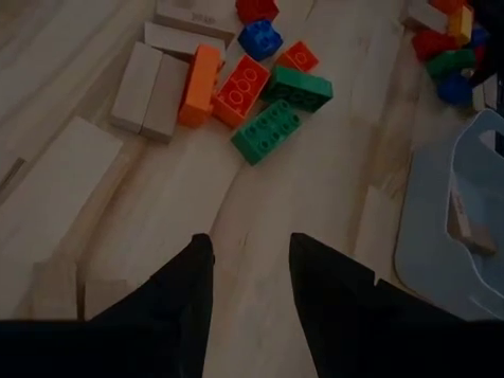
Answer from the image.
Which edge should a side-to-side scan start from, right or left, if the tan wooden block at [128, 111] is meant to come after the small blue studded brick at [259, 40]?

right

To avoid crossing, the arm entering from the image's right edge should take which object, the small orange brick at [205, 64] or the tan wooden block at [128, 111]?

the small orange brick

